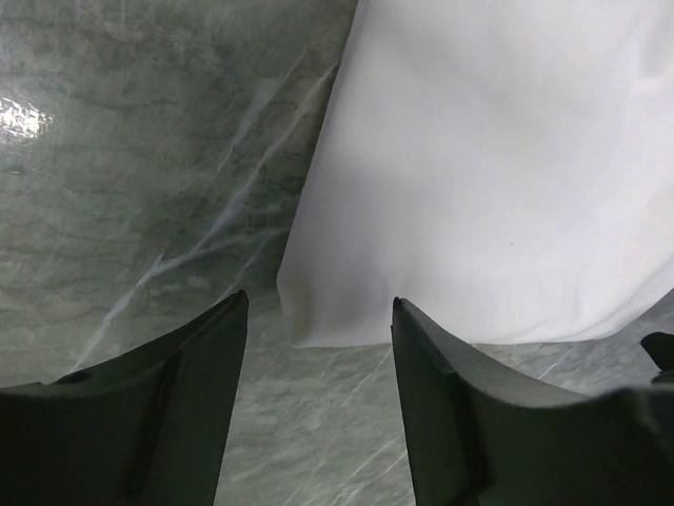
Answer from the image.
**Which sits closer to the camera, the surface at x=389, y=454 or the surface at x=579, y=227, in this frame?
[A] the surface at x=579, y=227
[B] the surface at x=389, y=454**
[A] the surface at x=579, y=227

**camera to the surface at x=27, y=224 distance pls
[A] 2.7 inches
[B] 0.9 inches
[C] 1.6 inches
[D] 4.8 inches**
[D] 4.8 inches

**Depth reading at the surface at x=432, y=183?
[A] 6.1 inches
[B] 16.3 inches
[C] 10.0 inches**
[A] 6.1 inches

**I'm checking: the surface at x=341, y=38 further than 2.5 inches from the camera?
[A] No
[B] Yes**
[B] Yes

